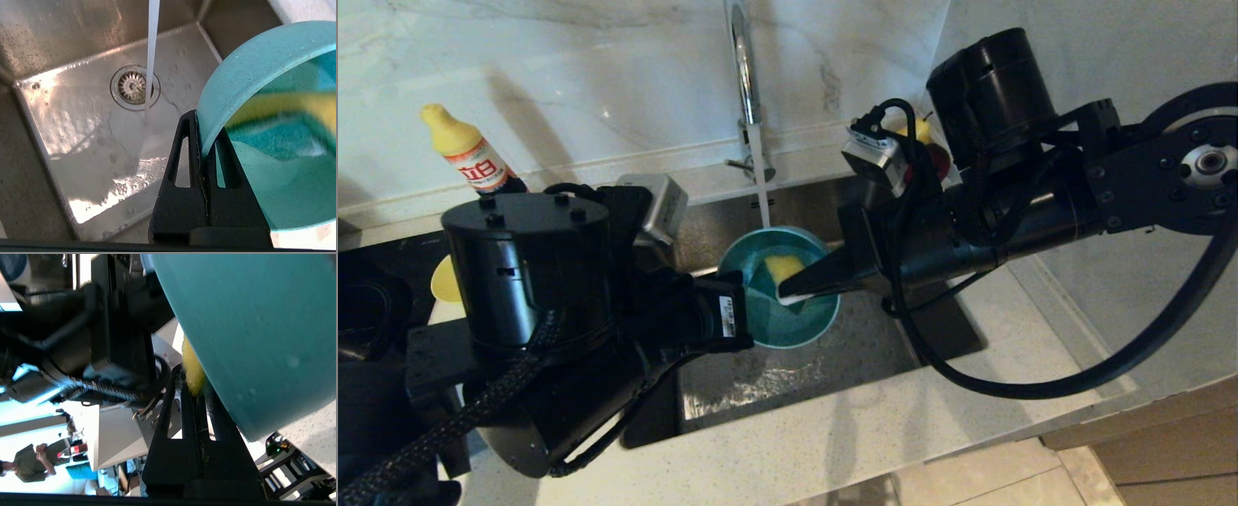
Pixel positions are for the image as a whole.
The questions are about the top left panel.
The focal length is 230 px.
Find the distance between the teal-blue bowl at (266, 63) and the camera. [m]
0.091 meters
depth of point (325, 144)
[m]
0.149 meters
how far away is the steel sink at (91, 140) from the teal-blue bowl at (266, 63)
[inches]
17.5 inches
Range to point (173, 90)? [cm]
55.6 centimeters
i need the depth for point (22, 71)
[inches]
17.6 inches
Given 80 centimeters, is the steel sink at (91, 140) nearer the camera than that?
Yes
